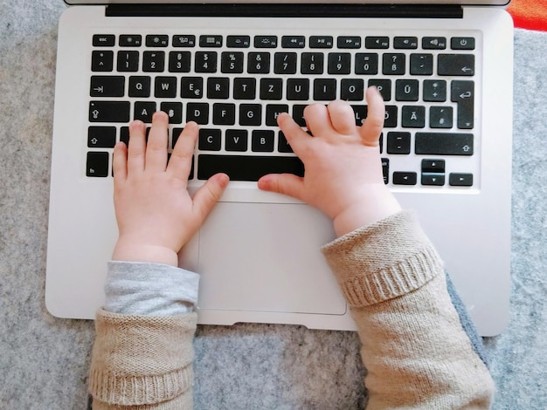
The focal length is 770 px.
Exceeds 3 centimetres in width: the enter key located at (x=464, y=102)?
no

Teleop here, how wide is the ribbed cuff located at (x=383, y=260) so I can set the jaws? Use cm. Just the number.
6.9

Please, the length of the laptop keyboard located at (x=291, y=85)? Use cm. Just the number.
27.2

